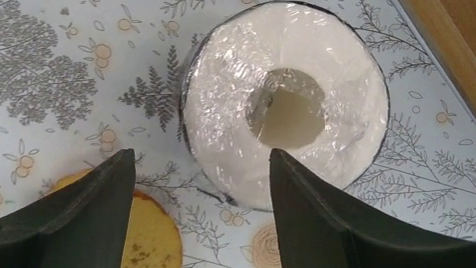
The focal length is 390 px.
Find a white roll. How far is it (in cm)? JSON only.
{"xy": [282, 76], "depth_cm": 18.2}
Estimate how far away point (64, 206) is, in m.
0.089
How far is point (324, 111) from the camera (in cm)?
18.3
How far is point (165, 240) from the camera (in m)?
0.267
